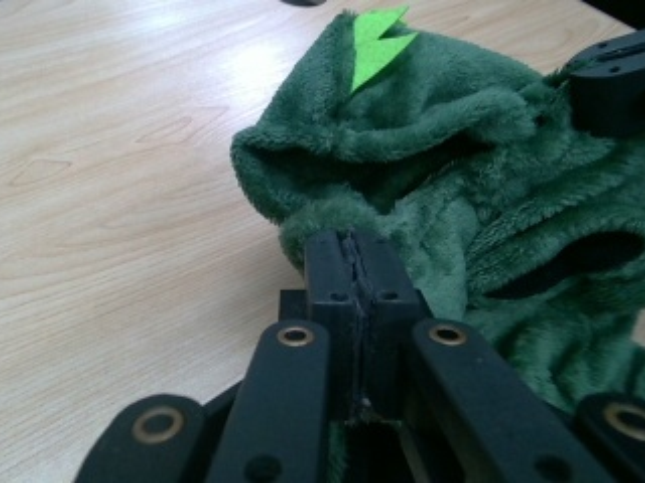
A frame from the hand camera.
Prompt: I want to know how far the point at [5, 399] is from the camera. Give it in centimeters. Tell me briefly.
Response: 16.0 centimetres or so.

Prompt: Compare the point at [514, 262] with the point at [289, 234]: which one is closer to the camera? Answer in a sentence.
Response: The point at [289, 234] is closest.

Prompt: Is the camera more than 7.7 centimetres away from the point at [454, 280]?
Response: yes

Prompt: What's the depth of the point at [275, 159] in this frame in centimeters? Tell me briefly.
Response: 14.3 centimetres, roughly.

